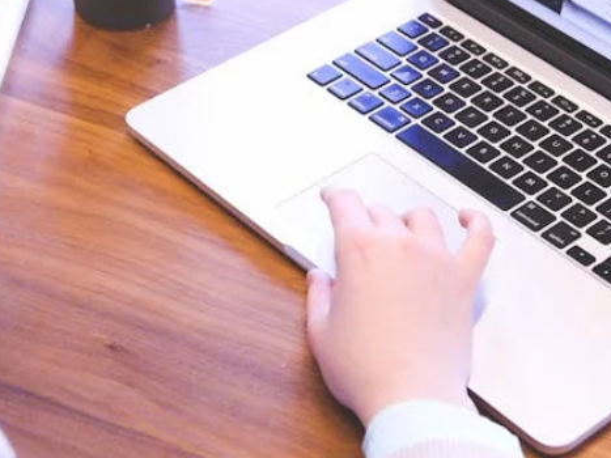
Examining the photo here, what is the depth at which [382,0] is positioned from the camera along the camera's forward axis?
108 cm

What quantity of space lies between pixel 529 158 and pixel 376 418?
253 mm

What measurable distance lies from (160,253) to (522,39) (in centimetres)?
32

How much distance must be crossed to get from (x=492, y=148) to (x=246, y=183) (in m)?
0.16

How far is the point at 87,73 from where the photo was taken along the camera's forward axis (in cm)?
103

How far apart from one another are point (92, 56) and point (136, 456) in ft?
1.21

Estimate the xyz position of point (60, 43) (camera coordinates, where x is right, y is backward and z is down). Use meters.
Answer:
(-0.18, -1.06, -0.14)

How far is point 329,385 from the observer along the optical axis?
2.67 ft

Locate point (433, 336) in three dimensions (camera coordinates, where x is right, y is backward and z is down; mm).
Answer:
(70, -808, 59)

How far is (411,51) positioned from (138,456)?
0.39 meters

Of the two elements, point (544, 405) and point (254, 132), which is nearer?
point (544, 405)

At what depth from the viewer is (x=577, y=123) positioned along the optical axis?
97 centimetres

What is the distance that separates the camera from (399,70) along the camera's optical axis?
102cm

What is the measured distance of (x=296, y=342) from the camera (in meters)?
0.85

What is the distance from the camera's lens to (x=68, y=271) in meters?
0.89

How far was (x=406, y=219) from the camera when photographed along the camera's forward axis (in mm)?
884

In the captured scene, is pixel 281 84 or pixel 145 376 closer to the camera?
pixel 145 376

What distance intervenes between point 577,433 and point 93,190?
13.7 inches

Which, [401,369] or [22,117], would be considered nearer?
[401,369]

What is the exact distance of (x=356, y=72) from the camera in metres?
1.02

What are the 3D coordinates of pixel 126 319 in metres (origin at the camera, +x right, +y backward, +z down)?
(-0.11, -0.86, 0.05)
